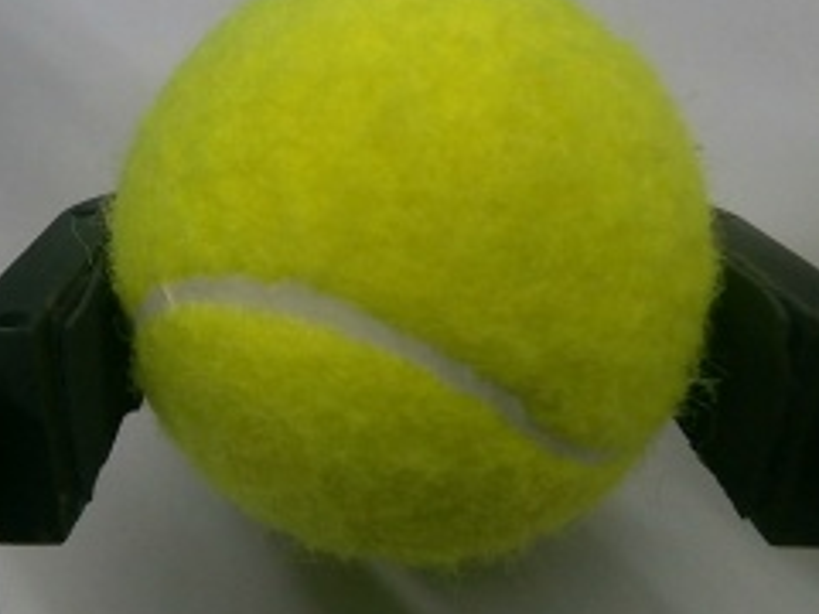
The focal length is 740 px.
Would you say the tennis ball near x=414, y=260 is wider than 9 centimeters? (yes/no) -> no
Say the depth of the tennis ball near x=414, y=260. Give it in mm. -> 49 millimeters
